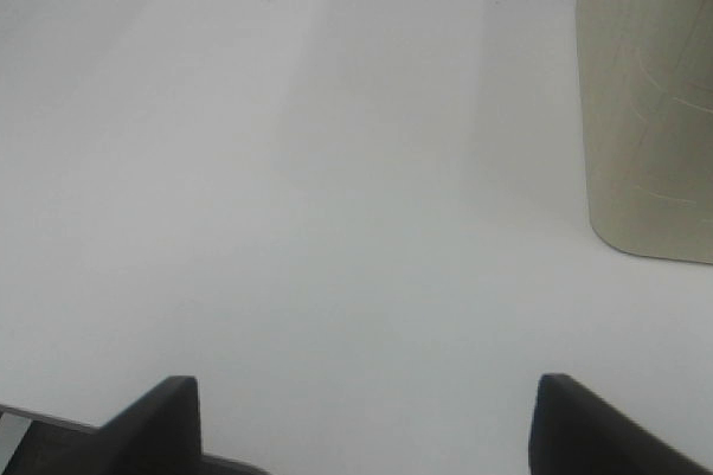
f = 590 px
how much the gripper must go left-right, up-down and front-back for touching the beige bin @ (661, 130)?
right 6.5 inches, up 0.9 inches, forward 8.8 inches
